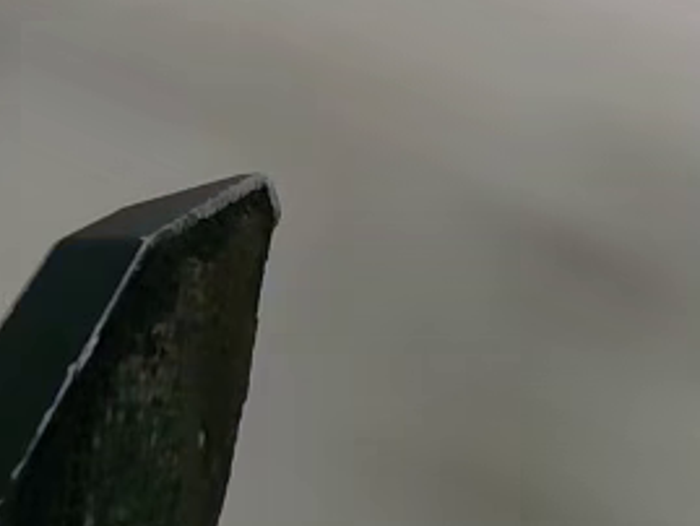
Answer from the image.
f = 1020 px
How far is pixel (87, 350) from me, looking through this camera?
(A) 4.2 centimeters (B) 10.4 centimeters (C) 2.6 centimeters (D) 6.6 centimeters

D

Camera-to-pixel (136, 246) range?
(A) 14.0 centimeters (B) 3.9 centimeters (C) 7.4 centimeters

C

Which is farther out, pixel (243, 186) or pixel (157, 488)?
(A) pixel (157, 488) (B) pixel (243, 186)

B

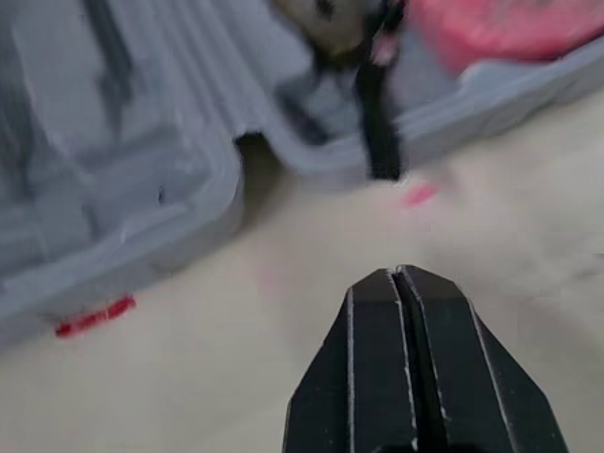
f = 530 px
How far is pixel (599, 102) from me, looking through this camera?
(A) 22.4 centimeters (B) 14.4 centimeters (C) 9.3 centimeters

B

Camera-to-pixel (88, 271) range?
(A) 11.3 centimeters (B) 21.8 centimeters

A

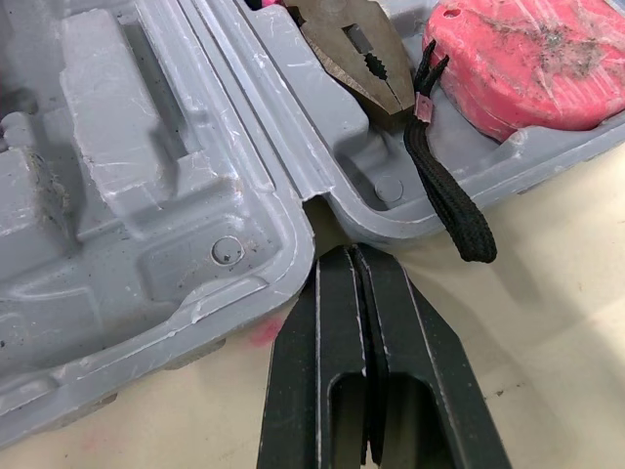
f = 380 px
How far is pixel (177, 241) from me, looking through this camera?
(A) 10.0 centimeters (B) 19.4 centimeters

A

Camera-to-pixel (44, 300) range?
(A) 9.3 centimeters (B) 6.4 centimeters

A

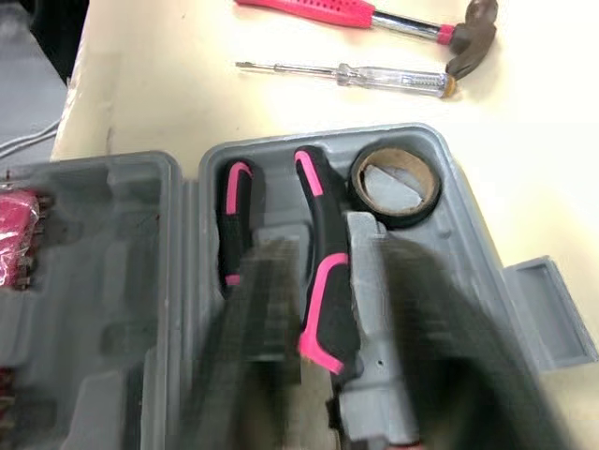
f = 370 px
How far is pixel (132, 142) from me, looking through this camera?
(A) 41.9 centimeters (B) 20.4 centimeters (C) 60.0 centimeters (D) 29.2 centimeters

B

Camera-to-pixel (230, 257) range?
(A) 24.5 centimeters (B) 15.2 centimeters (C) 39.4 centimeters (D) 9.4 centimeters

B

